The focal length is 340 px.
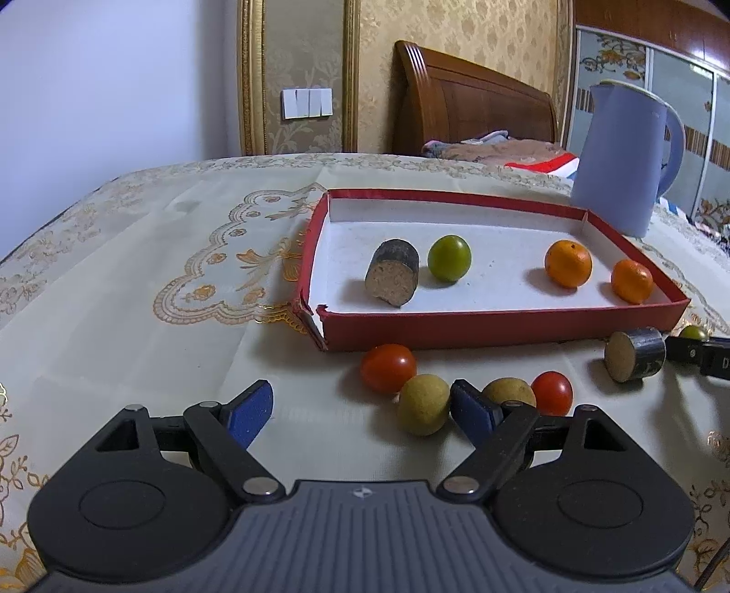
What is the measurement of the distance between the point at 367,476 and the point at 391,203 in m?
0.264

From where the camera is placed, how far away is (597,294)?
24.9cm

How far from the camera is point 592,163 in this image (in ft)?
1.317

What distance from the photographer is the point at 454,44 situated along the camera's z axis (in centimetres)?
120.0

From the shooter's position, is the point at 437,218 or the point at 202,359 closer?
the point at 202,359

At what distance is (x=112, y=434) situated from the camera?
7.1cm

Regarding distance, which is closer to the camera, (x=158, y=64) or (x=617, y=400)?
(x=617, y=400)

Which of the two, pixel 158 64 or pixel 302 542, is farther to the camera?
pixel 158 64

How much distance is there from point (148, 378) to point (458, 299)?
0.210m

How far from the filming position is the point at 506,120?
1.551 metres

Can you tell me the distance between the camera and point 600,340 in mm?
203

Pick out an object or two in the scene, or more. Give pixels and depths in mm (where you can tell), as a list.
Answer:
- green fruit [693, 332]
- yellow fruit [508, 391]: 143 mm
- kettle [624, 159]: 352 mm

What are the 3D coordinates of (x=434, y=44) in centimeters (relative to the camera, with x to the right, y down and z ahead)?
(30.8, -110.4, 112.6)

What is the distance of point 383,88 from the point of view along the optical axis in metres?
1.075

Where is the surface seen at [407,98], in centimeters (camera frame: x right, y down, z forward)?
(17.0, -76.5, 110.1)

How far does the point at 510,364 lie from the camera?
18.7 cm

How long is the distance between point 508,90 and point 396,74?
0.878m

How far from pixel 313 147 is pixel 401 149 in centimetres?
40.0
